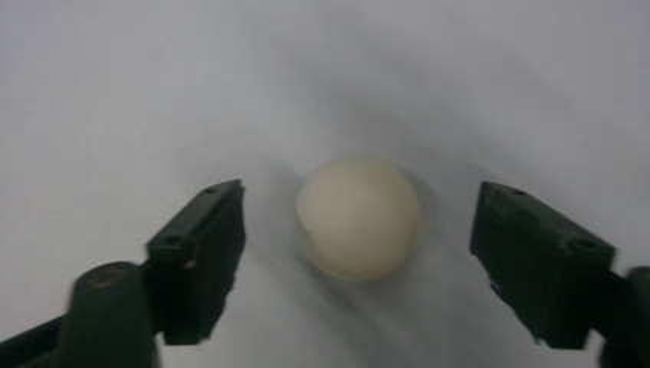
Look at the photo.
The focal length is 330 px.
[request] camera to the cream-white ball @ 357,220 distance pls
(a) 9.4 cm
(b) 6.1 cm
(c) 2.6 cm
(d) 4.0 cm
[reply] (a)
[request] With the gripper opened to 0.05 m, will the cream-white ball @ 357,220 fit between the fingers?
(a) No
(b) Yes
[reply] (b)
